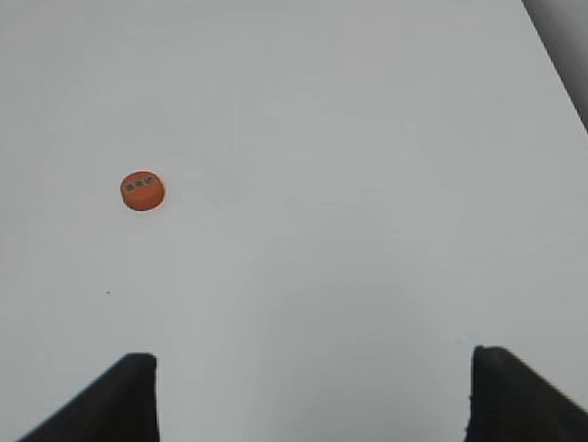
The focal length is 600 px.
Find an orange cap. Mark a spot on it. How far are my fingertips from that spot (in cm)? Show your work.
Where the fingertips would meet: at (317, 398), depth ≈ 12.1 cm
Orange cap: at (141, 188), depth ≈ 42.9 cm
Ahead = object depth - fingertip depth = 42.9 - 12.1 = 30.8 cm
Right of the fingertips ≈ -12.8 cm
Down from the fingertips ≈ -8.4 cm
Straight-line distance = sqrt(ahead^2 + right^2 + down^2) = sqrt(30.8^2 + (-12.8)^2 + (-8.4)^2) = 34.4 cm
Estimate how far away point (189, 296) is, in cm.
39.2
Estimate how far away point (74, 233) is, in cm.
42.0
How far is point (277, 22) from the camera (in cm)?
57.5
